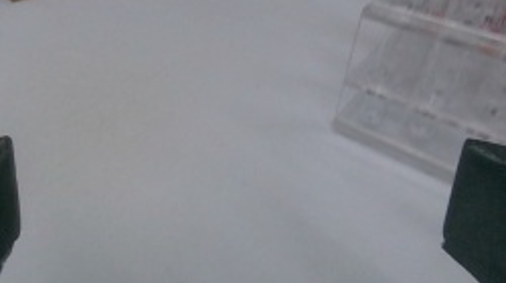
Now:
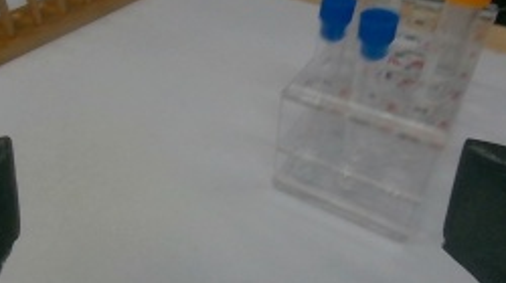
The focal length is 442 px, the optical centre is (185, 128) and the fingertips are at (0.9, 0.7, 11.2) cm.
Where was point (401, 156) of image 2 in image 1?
[503, 86]
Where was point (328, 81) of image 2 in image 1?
out of view
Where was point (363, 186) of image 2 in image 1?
[440, 130]
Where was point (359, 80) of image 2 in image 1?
out of view
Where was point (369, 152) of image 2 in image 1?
[460, 83]
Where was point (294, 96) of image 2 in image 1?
[377, 14]
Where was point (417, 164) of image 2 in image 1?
out of view
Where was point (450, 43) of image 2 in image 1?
out of view
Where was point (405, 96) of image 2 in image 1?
out of view
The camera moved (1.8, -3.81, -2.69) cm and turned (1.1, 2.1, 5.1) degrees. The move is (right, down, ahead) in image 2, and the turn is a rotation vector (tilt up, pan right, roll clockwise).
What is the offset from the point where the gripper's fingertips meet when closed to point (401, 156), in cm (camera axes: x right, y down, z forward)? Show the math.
In image 1: (503, 86)
Lens distortion: small
Corrected for the turn = (503, 86) rotated by (-1.1, -2.1, -5.1) degrees = (474, 69)
Parallax in y = 69 − 156 = -87 px
Pixels from centre = 69 − 128 = -59 px
Depth = (focal length × move down − pixels from centre × move ahead) / parallax = (442 × (-3.81) − (-59) × (-2.69)) / (-87) = (-1684.02 − 158.71) / (-87) = -1842.73 / (-87) = 21.2 cm
Right of the camera = (x − centre x) × depth / focal length = (401 − 185) × 21.2 / 442 = 10.4 cm
Down from the camera = (y − centre y) × depth / focal length = (156 − 128) × 21.2 / 442 = 1.3 cm
Offset = (right, down, depth) − fingertips = (10.4, 1.3, 21.2) − (0.9, 0.7, 11.2) = (9.5, 0.6, 10.0) cm
Would closing now pinch that exact spot? no
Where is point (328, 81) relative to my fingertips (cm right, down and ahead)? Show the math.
In image 1: out of view, so can't triangulate
Depth by eye ≈ 23.8 cm
Right of the camera = (x − centre x) × depth / focal length = (328 − 185) × 23.8 / 442 = 7.7 cm
Down from the camera = (y − centre y) × depth / focal length = (81 − 128) × 23.8 / 442 = -2.5 cm
Offset = (right, down, depth) − fingertips = (7.7, -2.5, 23.8) − (0.9, 0.7, 11.2) = (6.8, -3.2, 12.6) cm
Would closing now pinch that exact spot? no
